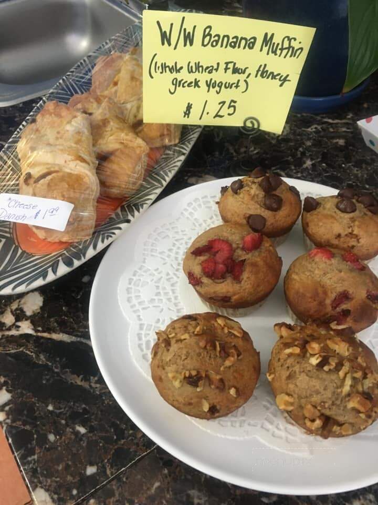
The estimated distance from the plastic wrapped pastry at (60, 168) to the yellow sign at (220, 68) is 14.9 cm.
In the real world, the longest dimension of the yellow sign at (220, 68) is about 12.3 cm.
